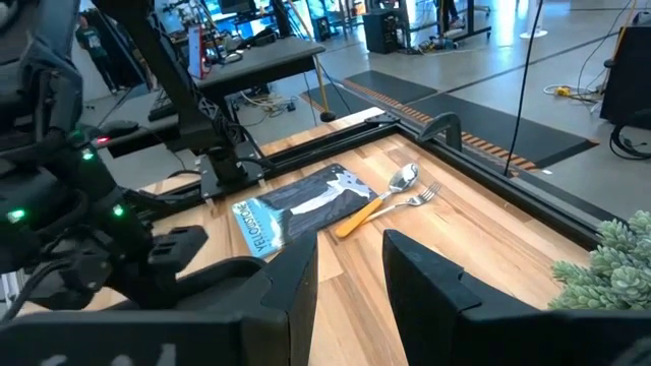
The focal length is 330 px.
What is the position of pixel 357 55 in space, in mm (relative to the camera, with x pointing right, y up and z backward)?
(509, 1886, -4786)

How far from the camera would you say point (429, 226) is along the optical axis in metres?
0.449

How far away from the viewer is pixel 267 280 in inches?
2.73

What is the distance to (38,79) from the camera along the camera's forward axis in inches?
10.58

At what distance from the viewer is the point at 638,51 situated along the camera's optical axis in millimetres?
1665

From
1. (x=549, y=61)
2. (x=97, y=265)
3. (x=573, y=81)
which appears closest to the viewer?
(x=97, y=265)

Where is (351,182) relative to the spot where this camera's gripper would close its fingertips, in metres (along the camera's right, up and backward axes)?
(0.039, 0.023, -0.458)

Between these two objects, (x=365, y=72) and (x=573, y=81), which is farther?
(x=365, y=72)

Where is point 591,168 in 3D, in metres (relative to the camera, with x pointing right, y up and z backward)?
(1.390, 0.086, -1.684)

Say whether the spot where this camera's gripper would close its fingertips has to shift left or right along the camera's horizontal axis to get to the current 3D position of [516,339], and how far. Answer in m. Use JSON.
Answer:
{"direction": "right", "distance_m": 0.017}

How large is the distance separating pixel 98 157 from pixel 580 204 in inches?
71.99

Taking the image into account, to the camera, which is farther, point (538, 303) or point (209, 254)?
point (209, 254)

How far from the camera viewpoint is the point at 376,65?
4152mm

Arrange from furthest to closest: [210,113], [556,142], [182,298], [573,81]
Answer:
1. [573,81]
2. [556,142]
3. [210,113]
4. [182,298]

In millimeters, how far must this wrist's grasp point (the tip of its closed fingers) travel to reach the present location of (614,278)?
195

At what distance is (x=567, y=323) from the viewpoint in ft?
0.125

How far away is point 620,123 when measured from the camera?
5.600ft

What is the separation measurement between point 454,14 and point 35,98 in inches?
188.42

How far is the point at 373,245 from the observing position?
443 millimetres

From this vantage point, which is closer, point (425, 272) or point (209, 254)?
point (425, 272)

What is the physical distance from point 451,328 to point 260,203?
52.7cm

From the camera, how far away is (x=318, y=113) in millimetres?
3121

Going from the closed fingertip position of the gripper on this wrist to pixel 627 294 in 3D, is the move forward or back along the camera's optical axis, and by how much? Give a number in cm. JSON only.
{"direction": "forward", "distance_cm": 8.7}

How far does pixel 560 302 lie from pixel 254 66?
939 mm

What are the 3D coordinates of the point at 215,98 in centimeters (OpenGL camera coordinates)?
(-32.1, 25.9, -98.2)

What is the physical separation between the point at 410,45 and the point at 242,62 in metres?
3.762

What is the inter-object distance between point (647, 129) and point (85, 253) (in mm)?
2514
